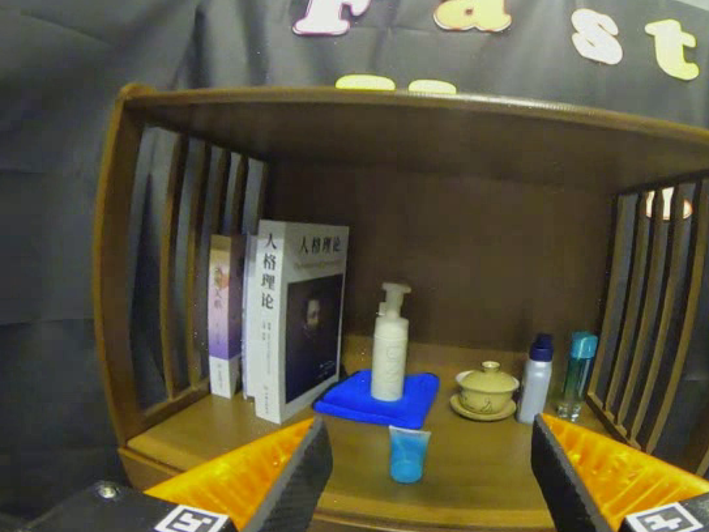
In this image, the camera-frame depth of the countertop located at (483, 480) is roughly 355 millimeters.
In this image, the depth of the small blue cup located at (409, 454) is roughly 355 millimeters.
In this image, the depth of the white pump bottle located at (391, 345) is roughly 515 millimeters.
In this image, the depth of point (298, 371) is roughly 488 millimeters.
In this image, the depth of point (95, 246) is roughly 316 millimeters.
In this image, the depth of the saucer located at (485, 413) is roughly 478 millimeters.
